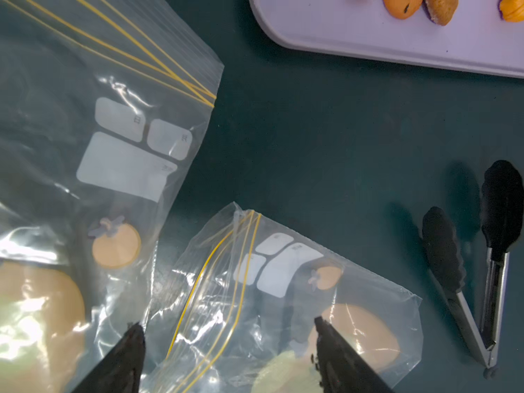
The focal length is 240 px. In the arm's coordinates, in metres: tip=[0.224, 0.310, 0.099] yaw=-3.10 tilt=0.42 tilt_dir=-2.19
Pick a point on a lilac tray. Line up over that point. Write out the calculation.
Lilac tray: at (481, 44)
Where the gripper would land: (201, 262)
Error right in the picture ≈ 0.262 m
Error up in the picture ≈ 0.173 m
Picture right, in the arm's axes = (cos(yaw), sin(yaw)) = (cos(-3.10), sin(-3.10)) = (-0.999, -0.042)
Picture up, in the arm's axes = (-sin(yaw), cos(yaw)) = (0.042, -0.999)
Move = error right × picture right + error up × picture up = 0.262 × (-0.999, -0.042) + 0.173 × (0.042, -0.999) = (-0.254, -0.184) m
New position = tip + move = (0.224, 0.310) + (-0.254, -0.184) = (-0.030, 0.126) m
Distance to move = √((-0.254)² + (-0.184)²) = 0.314 m
Lined up to begin with (within 0.02 m)? 0.314 ≥ 0.02, so no
